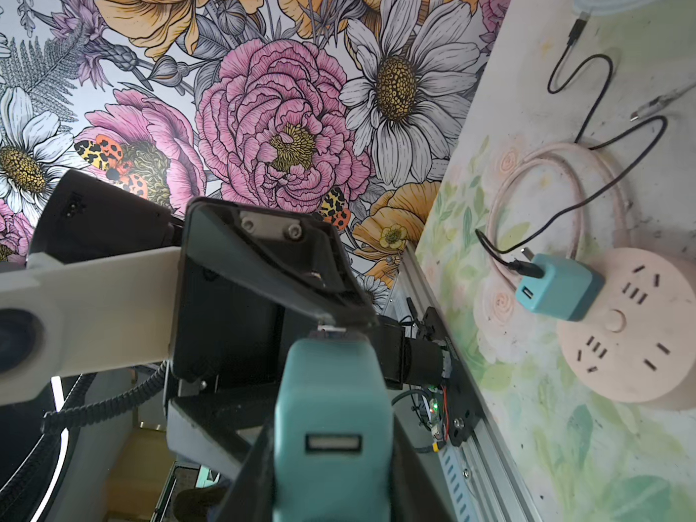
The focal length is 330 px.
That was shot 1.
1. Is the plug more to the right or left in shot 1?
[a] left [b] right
[b] right
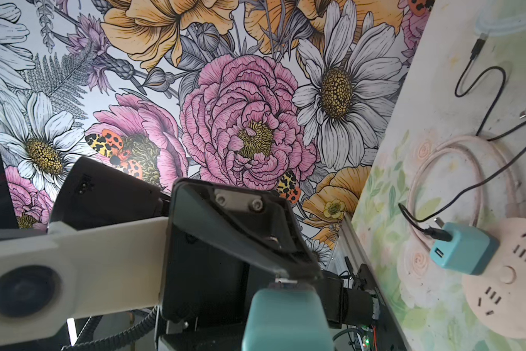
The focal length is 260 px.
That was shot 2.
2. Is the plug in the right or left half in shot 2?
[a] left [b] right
[b] right
